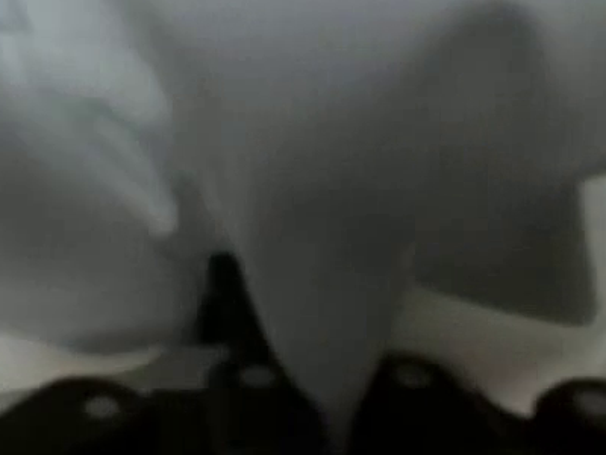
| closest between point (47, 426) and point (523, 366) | point (47, 426) |
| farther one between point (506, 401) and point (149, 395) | point (506, 401) |
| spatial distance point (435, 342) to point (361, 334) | 0.012 m |
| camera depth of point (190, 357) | 0.145 m |
